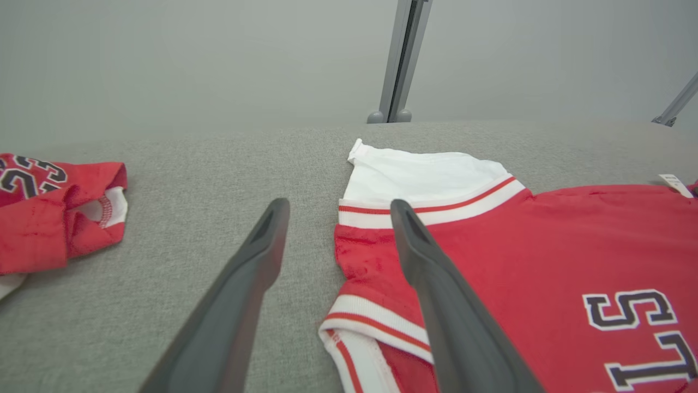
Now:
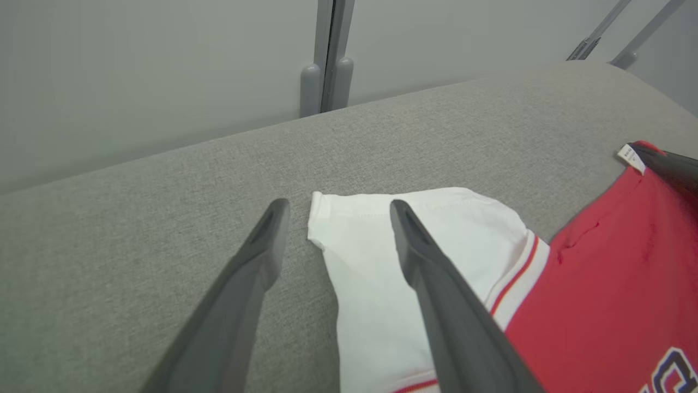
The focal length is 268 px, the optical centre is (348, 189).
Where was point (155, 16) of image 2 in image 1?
[279, 66]
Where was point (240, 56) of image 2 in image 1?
[326, 99]
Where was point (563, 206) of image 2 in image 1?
[566, 185]
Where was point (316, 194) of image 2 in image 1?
[362, 147]
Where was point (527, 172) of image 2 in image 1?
[536, 163]
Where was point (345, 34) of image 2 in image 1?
[406, 90]
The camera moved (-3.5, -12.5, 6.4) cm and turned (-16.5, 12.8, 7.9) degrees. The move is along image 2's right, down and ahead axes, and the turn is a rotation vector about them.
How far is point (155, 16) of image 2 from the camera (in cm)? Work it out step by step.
In image 1: (279, 66)
Lens distortion: too large to triangulate
Depth by eye ≈ 32.6 cm
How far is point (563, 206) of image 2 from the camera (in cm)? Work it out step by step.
In image 1: (566, 185)
Lens distortion: small
Corrected for the turn = (566, 185) rotated by (16.5, -12.8, -7.9) degrees = (482, 87)
Parallax in y = 87 - 206 = -119 px
Pixels from centre = 87 - 189 = -102 px
Depth = (focal length · move down - pixels from centre · move ahead) / parallax = (268 · (-12.5) - (-102) · 6.4) / (-119) = (-3350 - (-652.8)) / (-119) = -2697.2 / (-119) = 22.7 cm
